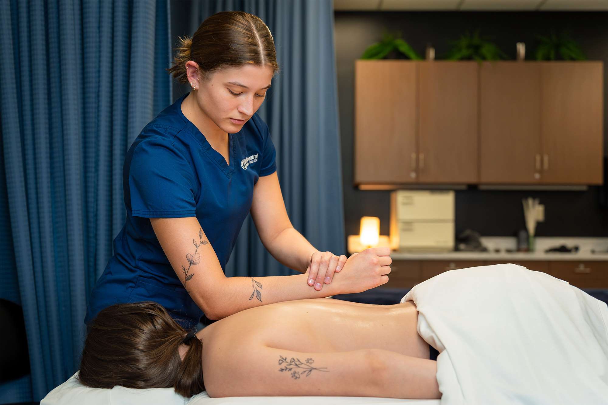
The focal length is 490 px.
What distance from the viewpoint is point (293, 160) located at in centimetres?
283

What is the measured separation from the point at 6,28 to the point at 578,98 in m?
3.82

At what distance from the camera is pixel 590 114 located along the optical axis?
385cm

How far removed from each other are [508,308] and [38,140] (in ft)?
5.73

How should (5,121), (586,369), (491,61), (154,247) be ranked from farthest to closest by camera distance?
(491,61) > (5,121) > (154,247) > (586,369)

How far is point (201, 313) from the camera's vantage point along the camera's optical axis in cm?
152

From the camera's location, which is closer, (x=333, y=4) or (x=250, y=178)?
(x=250, y=178)

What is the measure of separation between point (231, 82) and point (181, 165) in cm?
24

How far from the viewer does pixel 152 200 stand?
116 centimetres

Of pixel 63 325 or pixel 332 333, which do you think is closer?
pixel 332 333

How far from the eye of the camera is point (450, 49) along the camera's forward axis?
420cm

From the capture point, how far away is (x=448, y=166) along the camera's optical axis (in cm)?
383

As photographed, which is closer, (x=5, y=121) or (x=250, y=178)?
(x=250, y=178)

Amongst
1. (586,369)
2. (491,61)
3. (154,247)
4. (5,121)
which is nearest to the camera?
(586,369)

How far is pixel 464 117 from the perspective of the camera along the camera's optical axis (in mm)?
3830

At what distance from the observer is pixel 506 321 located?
43.1 inches

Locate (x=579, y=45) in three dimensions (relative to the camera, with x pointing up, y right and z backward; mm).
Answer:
(1348, 2360, -4219)

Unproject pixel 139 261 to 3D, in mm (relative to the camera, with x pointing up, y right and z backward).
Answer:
(-160, -444, -1332)

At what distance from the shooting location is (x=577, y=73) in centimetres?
383

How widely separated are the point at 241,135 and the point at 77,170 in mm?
798

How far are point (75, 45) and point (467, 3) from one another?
327 cm

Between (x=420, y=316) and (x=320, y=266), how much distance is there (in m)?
0.27

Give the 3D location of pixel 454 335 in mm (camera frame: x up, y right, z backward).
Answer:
(-286, 324, -1059)
